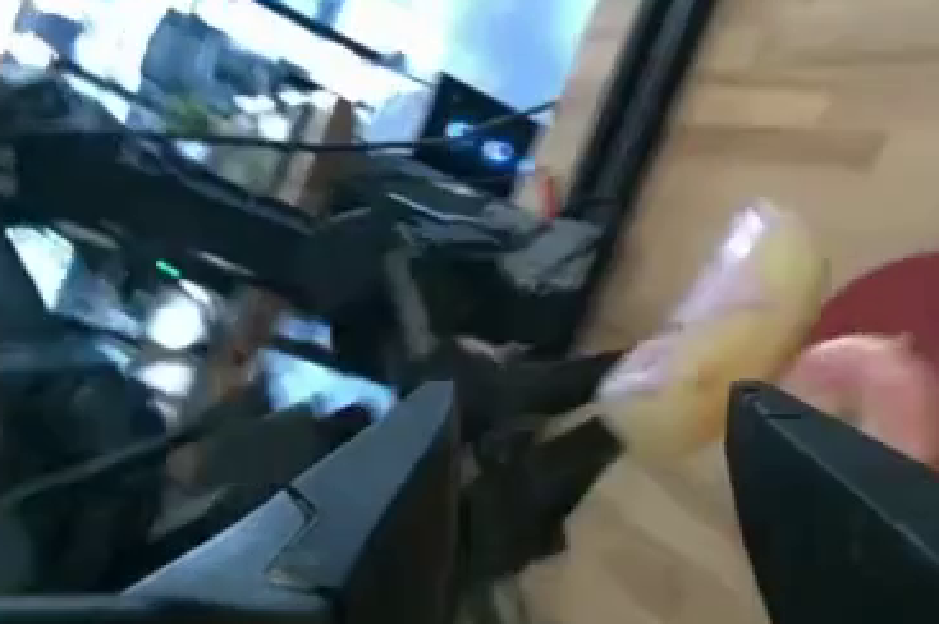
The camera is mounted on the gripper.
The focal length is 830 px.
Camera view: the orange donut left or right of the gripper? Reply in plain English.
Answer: Should be right.
